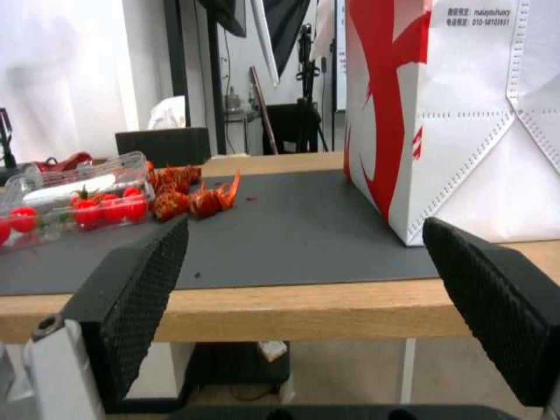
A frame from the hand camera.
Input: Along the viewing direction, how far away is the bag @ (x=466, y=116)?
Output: 252 millimeters.
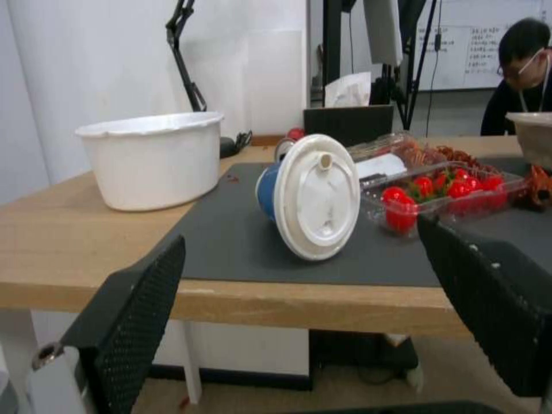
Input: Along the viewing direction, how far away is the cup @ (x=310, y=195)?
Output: 248 millimeters.
